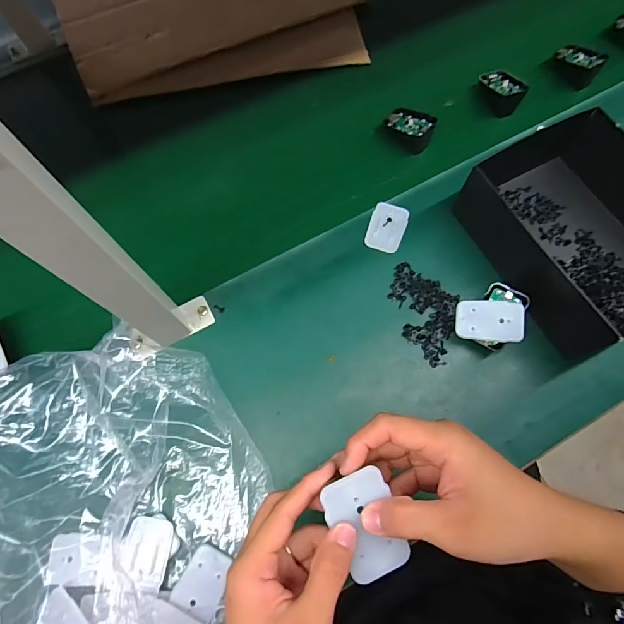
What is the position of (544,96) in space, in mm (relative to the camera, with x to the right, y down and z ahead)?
(345, -319, 585)

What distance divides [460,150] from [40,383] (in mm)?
599

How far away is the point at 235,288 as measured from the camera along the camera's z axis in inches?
18.43

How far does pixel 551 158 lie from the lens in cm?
53.0

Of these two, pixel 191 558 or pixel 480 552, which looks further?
pixel 191 558

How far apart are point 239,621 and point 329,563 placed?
6.3cm

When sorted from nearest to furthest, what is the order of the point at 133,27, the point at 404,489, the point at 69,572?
the point at 404,489 → the point at 69,572 → the point at 133,27

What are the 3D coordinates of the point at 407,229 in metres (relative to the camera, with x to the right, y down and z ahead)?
(0.122, -0.105, 0.504)

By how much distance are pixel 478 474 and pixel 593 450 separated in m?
1.12

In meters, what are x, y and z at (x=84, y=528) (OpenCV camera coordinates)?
(-0.216, 0.206, 0.375)

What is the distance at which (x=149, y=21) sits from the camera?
1.942 feet

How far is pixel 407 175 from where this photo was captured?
53.3 cm

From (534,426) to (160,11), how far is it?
76.9cm

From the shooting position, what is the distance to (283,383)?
442 mm

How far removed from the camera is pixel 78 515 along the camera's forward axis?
0.38 meters

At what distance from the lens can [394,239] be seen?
49.7 cm

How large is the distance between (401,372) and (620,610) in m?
0.25

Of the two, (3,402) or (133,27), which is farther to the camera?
(133,27)

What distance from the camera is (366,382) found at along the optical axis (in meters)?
0.45

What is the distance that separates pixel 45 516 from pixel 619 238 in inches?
28.57

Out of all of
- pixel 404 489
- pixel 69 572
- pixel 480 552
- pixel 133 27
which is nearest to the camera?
pixel 480 552

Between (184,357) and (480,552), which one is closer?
(480,552)

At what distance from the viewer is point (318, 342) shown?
0.46 meters
